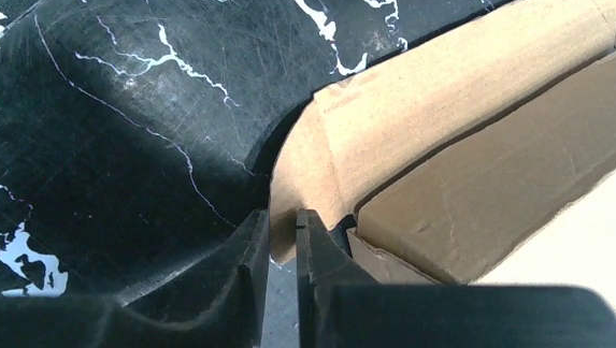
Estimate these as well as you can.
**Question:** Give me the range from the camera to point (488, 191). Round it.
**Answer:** Looks like 0.16m.

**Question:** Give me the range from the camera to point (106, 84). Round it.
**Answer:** Looks like 0.12m.

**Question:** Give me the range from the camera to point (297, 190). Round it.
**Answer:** Looks like 0.15m.

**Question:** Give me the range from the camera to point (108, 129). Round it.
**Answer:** Looks like 0.12m.

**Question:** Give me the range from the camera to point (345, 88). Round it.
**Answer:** Looks like 0.16m.

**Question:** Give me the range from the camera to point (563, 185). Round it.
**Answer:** Looks like 0.16m.

